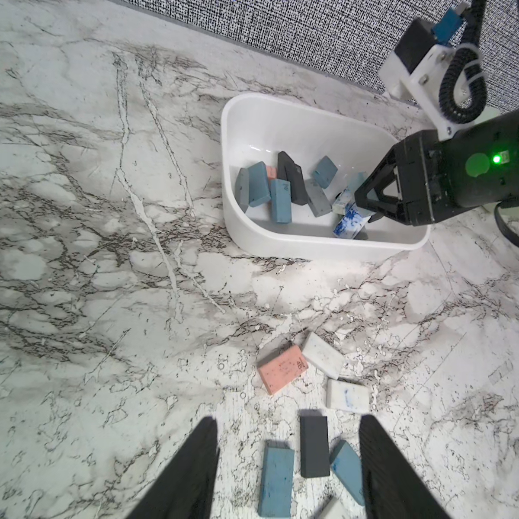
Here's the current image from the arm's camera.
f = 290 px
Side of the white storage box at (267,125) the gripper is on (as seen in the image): right
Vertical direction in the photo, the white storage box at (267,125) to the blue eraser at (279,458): down.
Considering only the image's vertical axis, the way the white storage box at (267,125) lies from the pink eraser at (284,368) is up.
